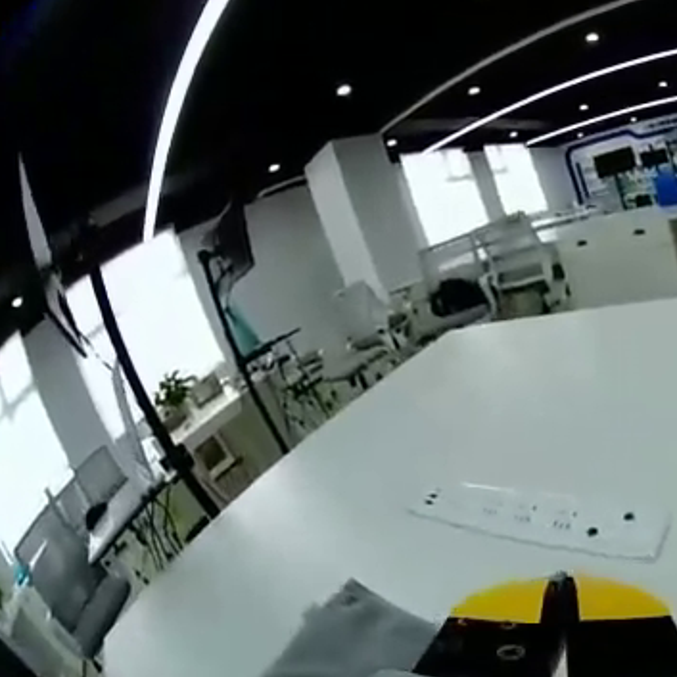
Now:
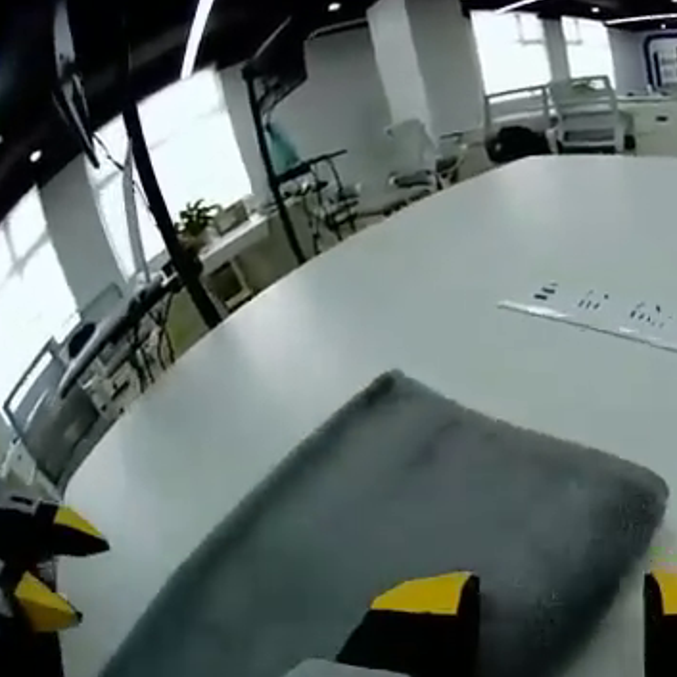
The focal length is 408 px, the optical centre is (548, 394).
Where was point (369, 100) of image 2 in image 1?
[319, 261]
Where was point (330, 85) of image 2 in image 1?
[282, 246]
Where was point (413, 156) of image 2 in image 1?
[364, 318]
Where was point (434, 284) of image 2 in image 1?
[367, 493]
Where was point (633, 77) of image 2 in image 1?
[561, 193]
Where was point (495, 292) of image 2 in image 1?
[405, 499]
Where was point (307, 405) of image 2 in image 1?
[294, 590]
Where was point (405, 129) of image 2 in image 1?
[354, 292]
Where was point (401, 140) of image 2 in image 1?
[352, 304]
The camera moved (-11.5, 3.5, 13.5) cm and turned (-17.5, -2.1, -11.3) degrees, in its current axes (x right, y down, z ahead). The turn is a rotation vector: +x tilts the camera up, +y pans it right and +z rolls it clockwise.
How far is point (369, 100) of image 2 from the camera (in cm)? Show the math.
Match in image 1: (319, 261)
Lens distortion: too large to triangulate
Depth: about 353.0 cm
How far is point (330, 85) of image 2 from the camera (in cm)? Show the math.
Match in image 1: (282, 246)
Lens distortion: too large to triangulate
Depth: about 311.9 cm
